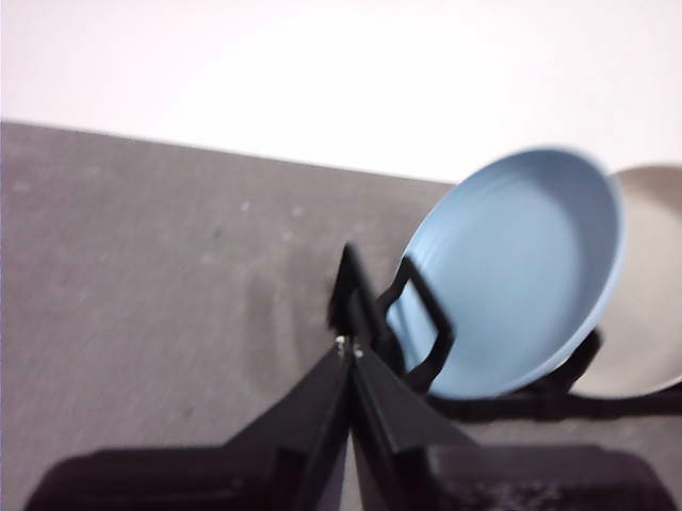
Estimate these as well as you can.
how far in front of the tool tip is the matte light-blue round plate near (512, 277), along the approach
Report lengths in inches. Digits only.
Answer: 9.1
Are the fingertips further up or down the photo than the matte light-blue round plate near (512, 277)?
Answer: down
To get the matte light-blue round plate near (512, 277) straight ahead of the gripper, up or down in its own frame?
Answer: down
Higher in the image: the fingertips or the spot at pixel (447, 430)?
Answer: the fingertips
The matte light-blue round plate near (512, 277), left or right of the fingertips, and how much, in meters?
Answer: right by 0.126
